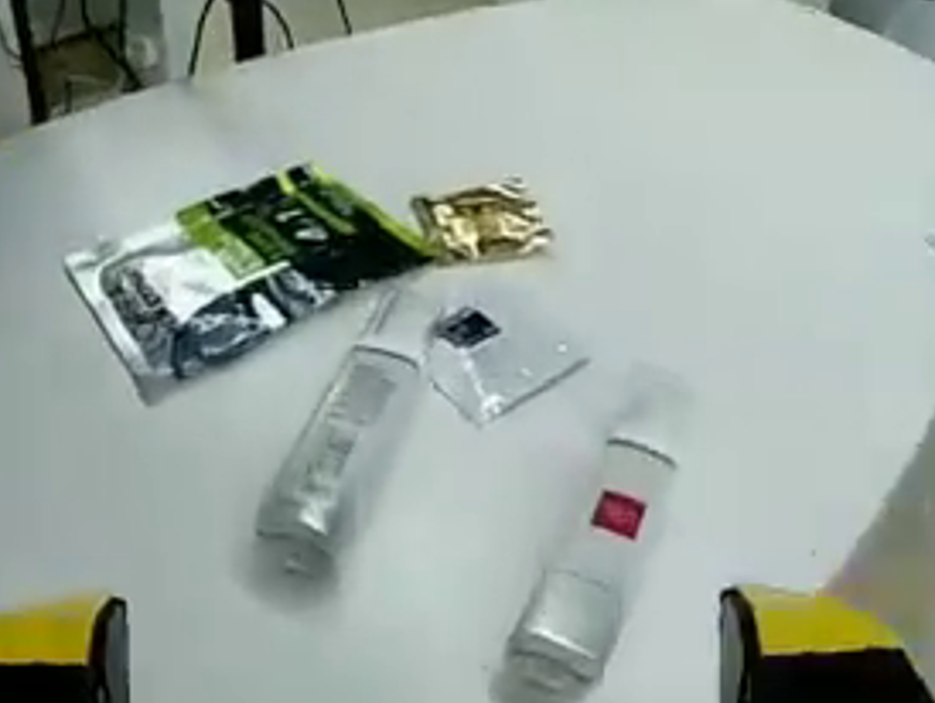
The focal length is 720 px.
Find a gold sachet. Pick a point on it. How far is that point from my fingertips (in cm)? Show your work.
Where the fingertips would meet: pixel (482, 581), depth: about 12.8 cm
Gold sachet: pixel (479, 223), depth: about 38.3 cm
Ahead = object depth - fingertip depth = 38.3 - 12.8 = 25.5 cm
Right of the fingertips: about 1.9 cm
Down from the fingertips: about -8.9 cm
Straight-line distance = sqrt(ahead^2 + right^2 + down^2) = sqrt(25.5^2 + 1.9^2 + (-8.9)^2) = 27.1 cm
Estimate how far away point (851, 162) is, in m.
0.491
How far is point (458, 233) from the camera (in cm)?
37.7
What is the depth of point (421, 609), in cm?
21.4
